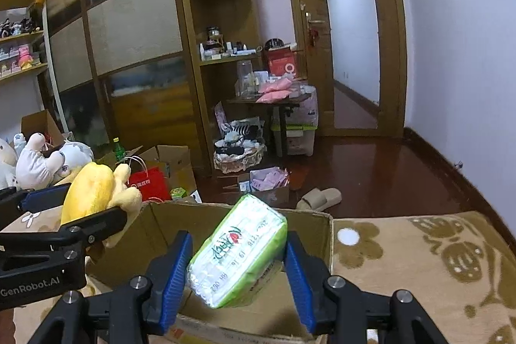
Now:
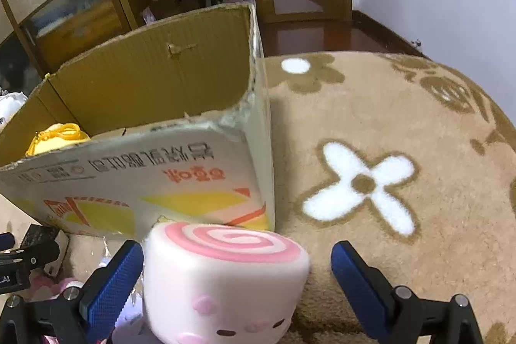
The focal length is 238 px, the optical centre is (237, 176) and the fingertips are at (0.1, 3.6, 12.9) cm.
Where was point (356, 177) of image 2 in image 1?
[368, 341]
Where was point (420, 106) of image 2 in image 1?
[433, 280]
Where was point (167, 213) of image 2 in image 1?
out of view
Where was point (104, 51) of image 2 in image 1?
[208, 207]
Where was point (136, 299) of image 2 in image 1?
out of view
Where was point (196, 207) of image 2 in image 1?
out of view
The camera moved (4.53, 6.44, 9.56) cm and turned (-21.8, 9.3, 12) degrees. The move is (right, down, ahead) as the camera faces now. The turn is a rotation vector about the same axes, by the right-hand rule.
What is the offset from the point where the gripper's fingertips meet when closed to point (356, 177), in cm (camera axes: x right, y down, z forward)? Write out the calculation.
Same point in image 1: (368, 341)
Lens distortion: too large to triangulate
Depth by eye ≈ 16.5 cm
Right of the camera ≈ 9.0 cm
Down from the camera ≈ 0.1 cm
From the fingertips = (right, down, depth) - fingertips = (9.0, 0.1, 16.5) - (0.1, 3.6, 12.9) = (8.9, -3.5, 3.6) cm
Would closing now pinch that exact spot? no
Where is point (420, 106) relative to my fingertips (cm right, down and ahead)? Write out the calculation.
Same point in image 1: (433, 280)
Lens distortion: too large to triangulate
Depth by eye ≈ 18.9 cm
Right of the camera ≈ 19.4 cm
Down from the camera ≈ -7.4 cm
From the fingertips = (right, down, depth) - fingertips = (19.4, -7.4, 18.9) - (0.1, 3.6, 12.9) = (19.3, -11.0, 6.0) cm
Would closing now pinch that exact spot? no
